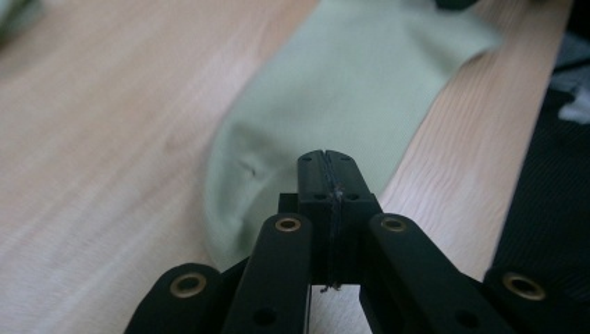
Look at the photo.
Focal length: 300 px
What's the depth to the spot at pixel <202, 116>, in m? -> 0.121 meters
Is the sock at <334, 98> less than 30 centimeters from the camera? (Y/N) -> Y
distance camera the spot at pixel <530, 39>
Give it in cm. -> 17.5 centimeters
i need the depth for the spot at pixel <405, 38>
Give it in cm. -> 15.2 centimeters
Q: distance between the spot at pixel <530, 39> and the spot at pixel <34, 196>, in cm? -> 25.1 centimeters
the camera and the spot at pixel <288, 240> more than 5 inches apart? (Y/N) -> N
